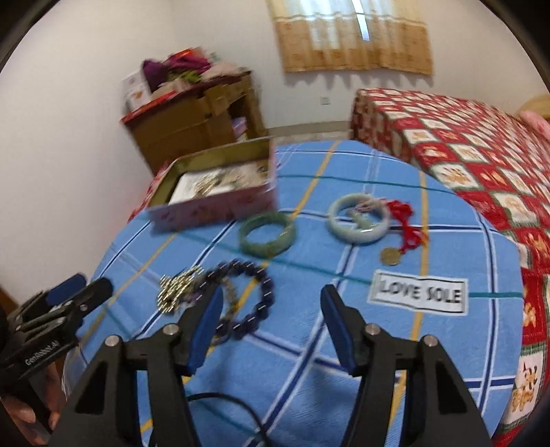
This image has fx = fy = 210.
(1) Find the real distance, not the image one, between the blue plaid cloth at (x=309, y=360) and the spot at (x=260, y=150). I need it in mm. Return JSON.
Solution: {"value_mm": 335}
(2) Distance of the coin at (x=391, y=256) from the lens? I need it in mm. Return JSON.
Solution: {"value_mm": 182}
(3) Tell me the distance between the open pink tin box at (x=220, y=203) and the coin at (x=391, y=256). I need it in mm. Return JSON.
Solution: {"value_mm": 210}
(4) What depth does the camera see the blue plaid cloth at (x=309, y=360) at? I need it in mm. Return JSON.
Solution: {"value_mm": 139}
